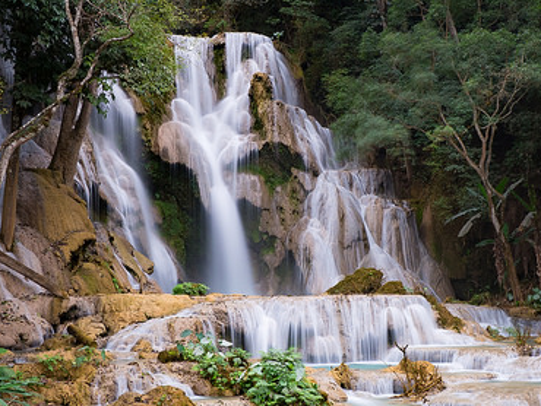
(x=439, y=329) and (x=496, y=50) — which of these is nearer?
(x=439, y=329)

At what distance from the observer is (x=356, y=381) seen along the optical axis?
8556 millimetres

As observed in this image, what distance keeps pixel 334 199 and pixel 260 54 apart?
23.6ft

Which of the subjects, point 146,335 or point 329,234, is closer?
point 146,335

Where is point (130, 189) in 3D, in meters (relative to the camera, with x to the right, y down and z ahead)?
(-4.11, -0.39, 17.42)

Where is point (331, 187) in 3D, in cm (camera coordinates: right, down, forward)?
(206, -51, 1941)

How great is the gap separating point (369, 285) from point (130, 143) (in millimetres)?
8707

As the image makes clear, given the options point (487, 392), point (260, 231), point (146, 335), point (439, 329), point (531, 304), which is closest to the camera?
point (487, 392)

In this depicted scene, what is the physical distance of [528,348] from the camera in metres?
9.97

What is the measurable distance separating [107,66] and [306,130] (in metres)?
9.48

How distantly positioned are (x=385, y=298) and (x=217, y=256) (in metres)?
7.24

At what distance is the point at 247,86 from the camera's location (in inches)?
841

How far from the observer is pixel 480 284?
2016 centimetres

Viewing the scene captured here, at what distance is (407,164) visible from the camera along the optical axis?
20577 millimetres

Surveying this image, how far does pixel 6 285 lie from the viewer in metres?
11.6

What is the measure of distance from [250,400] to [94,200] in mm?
10354

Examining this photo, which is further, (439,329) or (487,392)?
(439,329)

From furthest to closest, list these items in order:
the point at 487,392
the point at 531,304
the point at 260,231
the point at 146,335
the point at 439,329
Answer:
the point at 260,231
the point at 531,304
the point at 439,329
the point at 146,335
the point at 487,392

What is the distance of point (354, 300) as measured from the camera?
12.5m

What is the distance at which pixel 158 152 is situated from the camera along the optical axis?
18.2 metres

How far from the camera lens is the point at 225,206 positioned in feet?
62.0

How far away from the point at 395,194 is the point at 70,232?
40.5 feet

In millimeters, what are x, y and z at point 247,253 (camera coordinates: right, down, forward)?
(-724, 1667, 18944)
